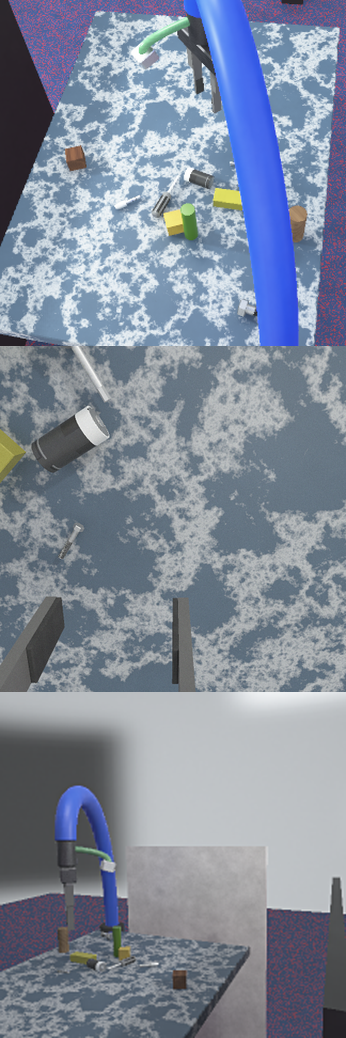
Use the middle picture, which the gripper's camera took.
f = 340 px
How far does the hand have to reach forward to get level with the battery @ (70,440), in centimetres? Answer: Roughly 11.2 centimetres.
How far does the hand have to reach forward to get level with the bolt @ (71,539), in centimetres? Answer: Roughly 13.2 centimetres.
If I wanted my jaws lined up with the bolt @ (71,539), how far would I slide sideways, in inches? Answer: Left by 2.3 inches.
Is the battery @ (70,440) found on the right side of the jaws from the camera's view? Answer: No.
